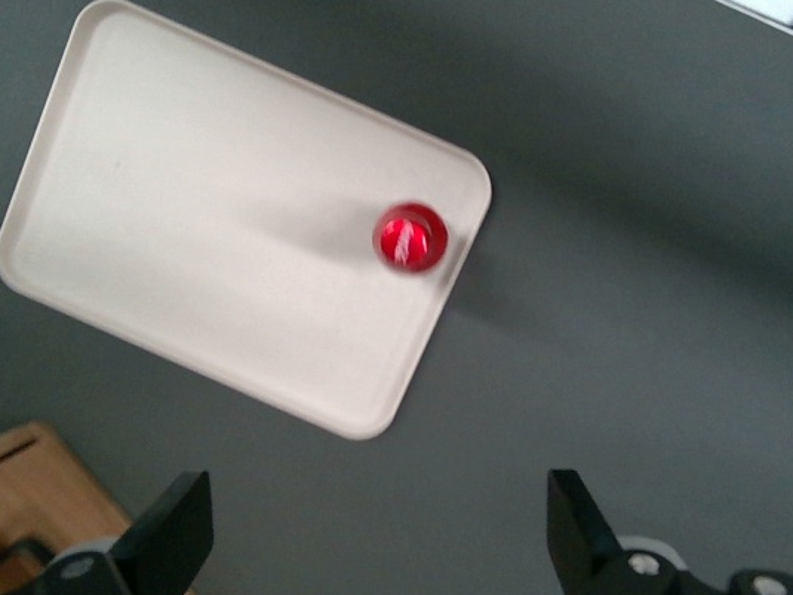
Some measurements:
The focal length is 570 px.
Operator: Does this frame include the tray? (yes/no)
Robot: Yes
